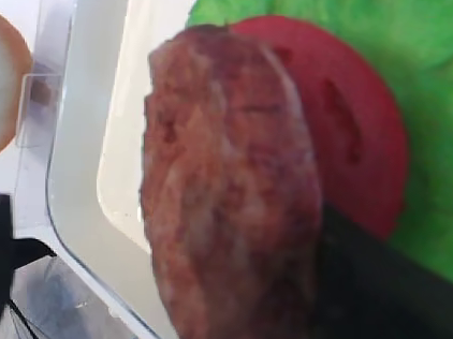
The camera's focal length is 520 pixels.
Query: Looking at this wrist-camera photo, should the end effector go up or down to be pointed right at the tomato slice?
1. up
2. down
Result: 1
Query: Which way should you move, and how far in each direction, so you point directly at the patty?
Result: 1.6 cm right / 1.5 cm up
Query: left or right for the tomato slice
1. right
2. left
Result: 1
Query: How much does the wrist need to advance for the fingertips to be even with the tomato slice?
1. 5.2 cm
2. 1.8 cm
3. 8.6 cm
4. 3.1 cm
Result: 2
